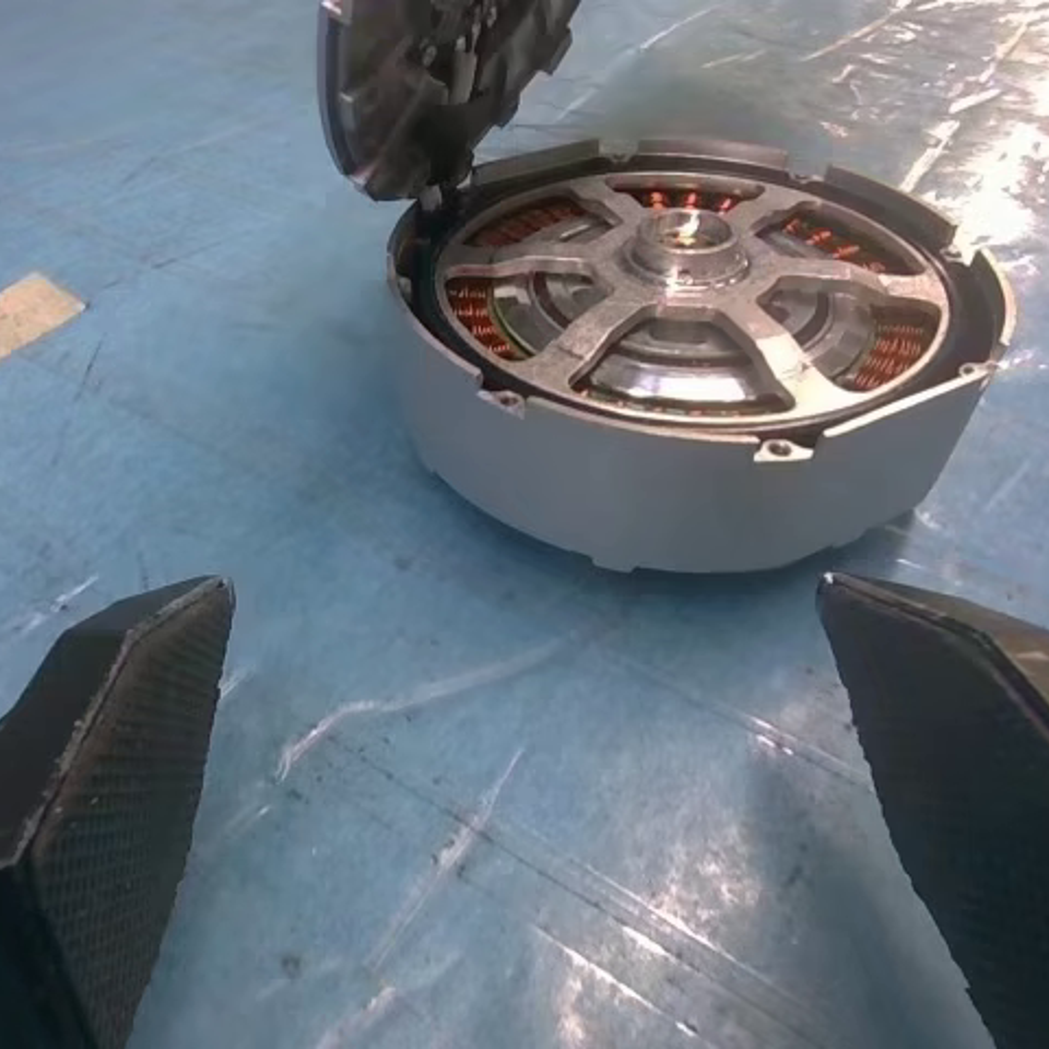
In top-left-origin pixel coordinates, is the y of the round silver motor housing minus the y of the lid negative or positive?
positive
Ranked by vertical place in the image, with rank 1 nearest the top edge, which of the round silver motor housing or the lid has the higher-numbered rank?
the round silver motor housing
Would it be a mistake to describe the round silver motor housing as being to the right of the lid in this photo?
no
To check whether a tray fits between them, you run a ruler from the lid toward the round silver motor housing. Which way in the picture does it point, right or left?
right
